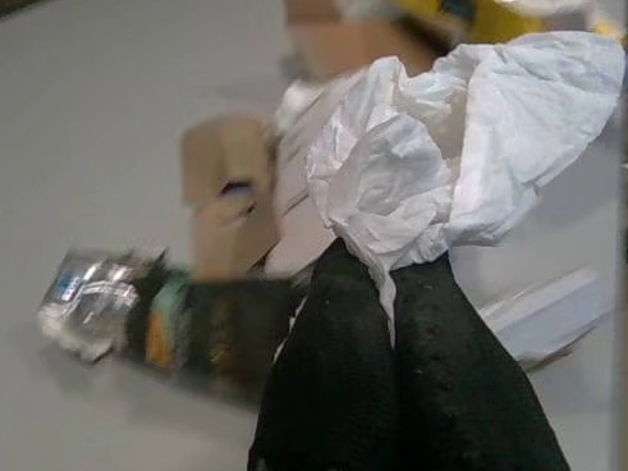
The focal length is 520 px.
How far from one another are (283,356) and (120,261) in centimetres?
17.2

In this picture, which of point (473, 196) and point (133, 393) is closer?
point (473, 196)

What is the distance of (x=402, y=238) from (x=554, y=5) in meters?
0.344

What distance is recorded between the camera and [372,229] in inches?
3.33

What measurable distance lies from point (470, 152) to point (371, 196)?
0.021 meters

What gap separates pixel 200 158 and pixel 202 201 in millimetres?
41

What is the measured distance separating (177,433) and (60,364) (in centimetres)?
6.7

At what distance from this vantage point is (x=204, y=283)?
0.193 meters

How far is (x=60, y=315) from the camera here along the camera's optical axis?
21.9 cm

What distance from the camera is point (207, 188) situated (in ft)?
0.982

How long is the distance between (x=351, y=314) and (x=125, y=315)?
158 millimetres

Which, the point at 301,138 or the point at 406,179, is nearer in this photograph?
the point at 406,179

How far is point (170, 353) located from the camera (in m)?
0.191

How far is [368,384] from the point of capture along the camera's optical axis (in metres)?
0.061

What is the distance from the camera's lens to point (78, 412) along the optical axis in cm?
20.3

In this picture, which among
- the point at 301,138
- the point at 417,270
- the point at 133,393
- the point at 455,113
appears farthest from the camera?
the point at 301,138

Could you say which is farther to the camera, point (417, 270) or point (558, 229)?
point (558, 229)

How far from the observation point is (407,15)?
1.276 ft

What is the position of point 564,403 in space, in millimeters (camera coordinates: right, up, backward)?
(87, -58, -178)

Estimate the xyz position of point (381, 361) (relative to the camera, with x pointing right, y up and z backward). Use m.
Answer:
(0.008, -0.015, -0.064)

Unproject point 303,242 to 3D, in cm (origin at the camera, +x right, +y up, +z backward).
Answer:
(-0.4, -0.3, -21.4)

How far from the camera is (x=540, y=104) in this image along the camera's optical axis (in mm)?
105

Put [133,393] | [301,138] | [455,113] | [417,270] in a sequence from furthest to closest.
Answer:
1. [301,138]
2. [133,393]
3. [455,113]
4. [417,270]
